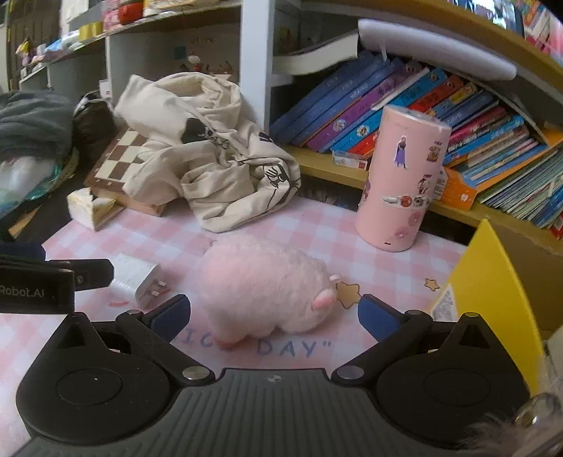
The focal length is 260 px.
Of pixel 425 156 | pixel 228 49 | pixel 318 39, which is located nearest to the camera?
pixel 425 156

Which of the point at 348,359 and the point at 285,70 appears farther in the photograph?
the point at 285,70

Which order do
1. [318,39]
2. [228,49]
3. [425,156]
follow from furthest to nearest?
[228,49]
[318,39]
[425,156]

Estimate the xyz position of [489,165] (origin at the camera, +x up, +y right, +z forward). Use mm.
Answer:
(115, 363, 317)

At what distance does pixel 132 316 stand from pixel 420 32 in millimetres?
360

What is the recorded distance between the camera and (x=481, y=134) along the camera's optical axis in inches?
11.70

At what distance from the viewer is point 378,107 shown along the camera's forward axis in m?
0.35

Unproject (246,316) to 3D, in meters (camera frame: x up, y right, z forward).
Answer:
(-0.057, -0.018, 0.177)

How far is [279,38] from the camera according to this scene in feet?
1.14

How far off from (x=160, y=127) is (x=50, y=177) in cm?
23.3

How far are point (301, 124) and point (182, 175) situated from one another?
22.6cm

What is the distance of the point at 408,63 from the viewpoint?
0.30m

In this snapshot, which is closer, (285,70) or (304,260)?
(304,260)

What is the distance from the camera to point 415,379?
0.05 metres

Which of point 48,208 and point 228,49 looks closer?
point 48,208

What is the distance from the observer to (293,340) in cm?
20.9

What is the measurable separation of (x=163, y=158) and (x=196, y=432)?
29.1 centimetres

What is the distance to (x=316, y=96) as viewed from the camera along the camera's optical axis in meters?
0.38

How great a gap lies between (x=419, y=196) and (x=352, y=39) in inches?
9.08

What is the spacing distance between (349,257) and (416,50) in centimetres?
28.7

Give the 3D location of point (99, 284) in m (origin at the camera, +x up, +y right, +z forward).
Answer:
(-0.032, -0.110, 0.139)

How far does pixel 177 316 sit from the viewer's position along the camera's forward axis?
11.2cm

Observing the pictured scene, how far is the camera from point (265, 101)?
331mm
